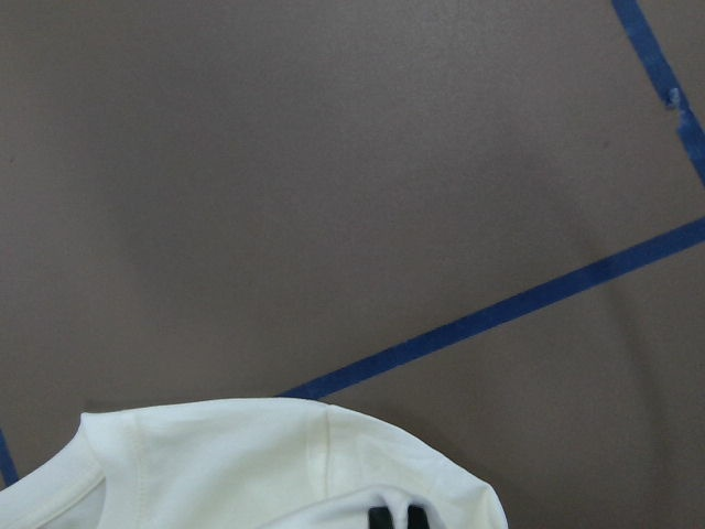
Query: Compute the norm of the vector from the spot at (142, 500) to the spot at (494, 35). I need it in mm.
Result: Approximately 294 millimetres
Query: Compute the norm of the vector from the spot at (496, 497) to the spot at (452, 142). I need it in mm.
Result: Approximately 165 millimetres
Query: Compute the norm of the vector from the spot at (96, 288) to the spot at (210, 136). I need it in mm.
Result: Approximately 105 millimetres
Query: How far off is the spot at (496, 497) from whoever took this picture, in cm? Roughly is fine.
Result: Approximately 23 centimetres
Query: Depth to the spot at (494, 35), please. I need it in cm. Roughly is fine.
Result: Approximately 24 centimetres
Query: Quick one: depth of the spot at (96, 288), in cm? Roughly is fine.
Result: Approximately 28 centimetres
